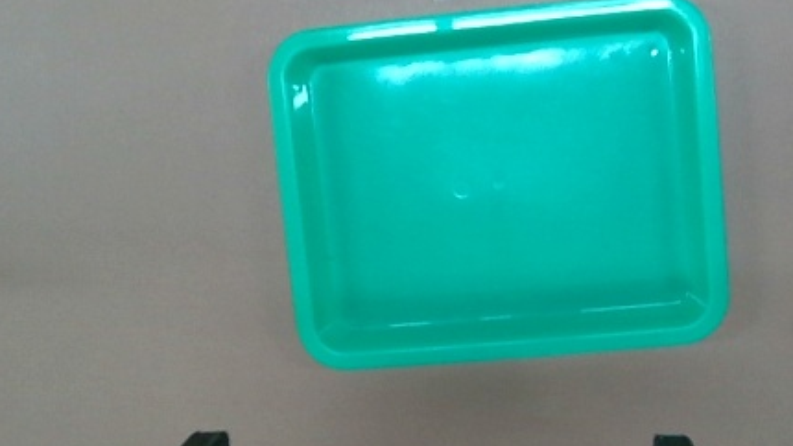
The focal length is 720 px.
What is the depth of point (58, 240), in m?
0.594
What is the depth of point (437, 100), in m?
0.563
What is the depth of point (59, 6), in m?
0.575
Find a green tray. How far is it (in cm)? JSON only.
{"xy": [504, 185], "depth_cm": 56.5}
